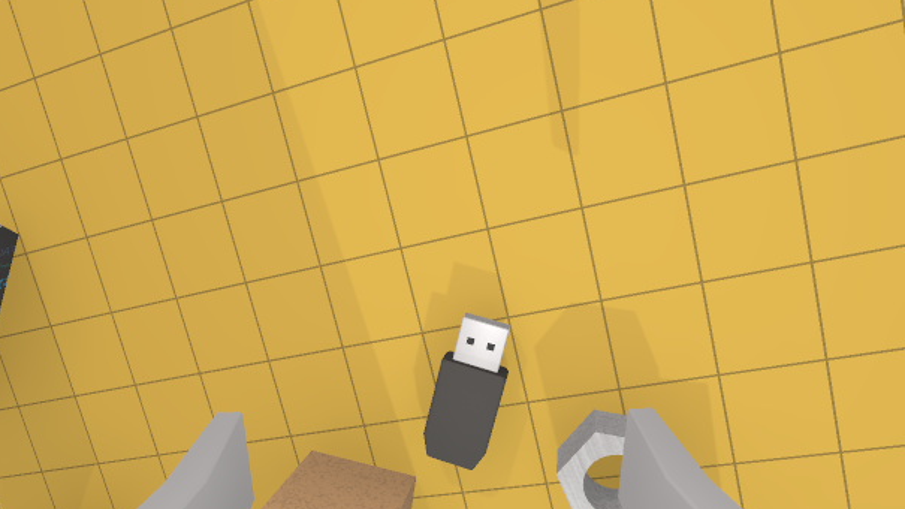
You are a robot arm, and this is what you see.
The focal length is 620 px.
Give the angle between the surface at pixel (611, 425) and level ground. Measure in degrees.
90
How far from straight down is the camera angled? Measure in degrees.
14
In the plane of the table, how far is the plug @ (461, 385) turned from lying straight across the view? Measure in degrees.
77
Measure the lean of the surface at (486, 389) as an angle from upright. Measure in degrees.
90
